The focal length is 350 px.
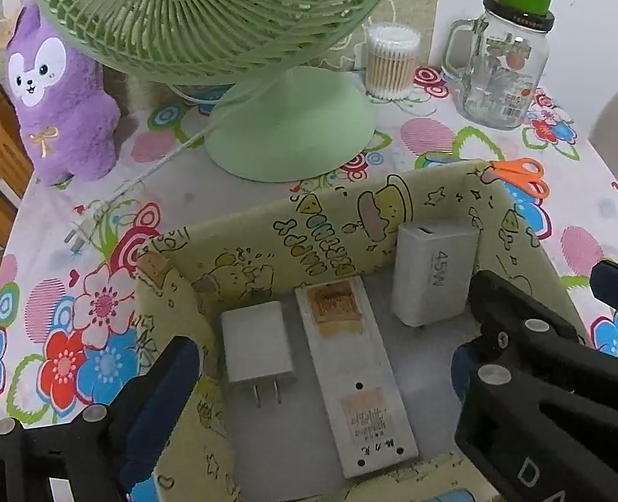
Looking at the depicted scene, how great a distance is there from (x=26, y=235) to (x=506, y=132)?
0.548m

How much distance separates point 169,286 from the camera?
17.2 centimetres

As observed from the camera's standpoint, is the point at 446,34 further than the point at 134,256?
Yes

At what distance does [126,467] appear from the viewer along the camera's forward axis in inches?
2.41

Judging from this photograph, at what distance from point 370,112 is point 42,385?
40.6 centimetres

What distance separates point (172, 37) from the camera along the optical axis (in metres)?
0.154

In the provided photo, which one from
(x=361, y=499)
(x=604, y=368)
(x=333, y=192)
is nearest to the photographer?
(x=604, y=368)

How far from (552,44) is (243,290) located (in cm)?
55.6

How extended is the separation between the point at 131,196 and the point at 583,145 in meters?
0.509

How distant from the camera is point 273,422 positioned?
7.79 inches

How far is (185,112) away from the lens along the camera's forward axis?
0.375m

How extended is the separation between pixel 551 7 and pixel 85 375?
68.5cm

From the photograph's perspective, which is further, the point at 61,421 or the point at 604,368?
the point at 61,421

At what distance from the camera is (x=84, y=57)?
253 millimetres

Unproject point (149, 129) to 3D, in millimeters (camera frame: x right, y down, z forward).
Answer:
(-188, -141, 367)

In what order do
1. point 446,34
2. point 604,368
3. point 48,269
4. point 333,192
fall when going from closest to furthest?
1. point 604,368
2. point 333,192
3. point 48,269
4. point 446,34

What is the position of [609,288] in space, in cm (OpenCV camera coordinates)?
(13.3, 1.7, 11.5)

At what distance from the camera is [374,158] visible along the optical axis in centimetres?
31.3

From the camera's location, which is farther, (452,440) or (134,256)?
(134,256)

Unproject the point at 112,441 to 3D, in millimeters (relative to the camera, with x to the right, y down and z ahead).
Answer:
(-46, 45, 65)

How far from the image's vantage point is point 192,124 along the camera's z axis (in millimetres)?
363

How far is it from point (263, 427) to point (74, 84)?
34.1cm

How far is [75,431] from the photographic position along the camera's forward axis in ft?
0.207
